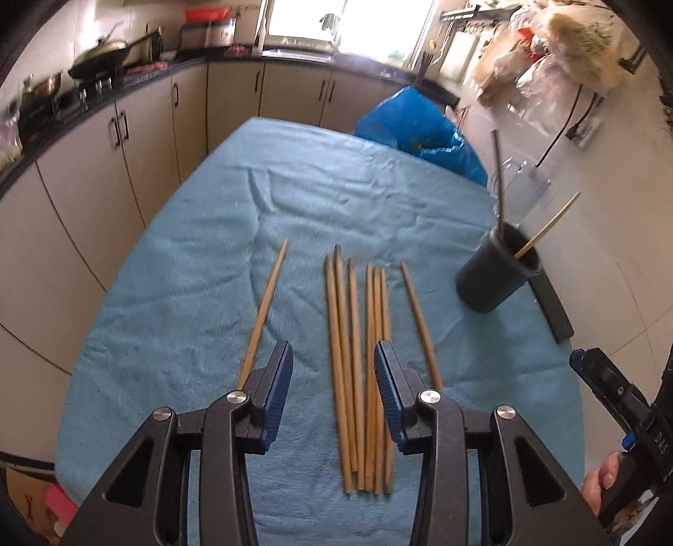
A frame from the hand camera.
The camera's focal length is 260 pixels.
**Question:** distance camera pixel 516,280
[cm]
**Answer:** 24.7 cm

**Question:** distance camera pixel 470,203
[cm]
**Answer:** 48.3 cm

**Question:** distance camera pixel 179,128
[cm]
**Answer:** 100.9 cm

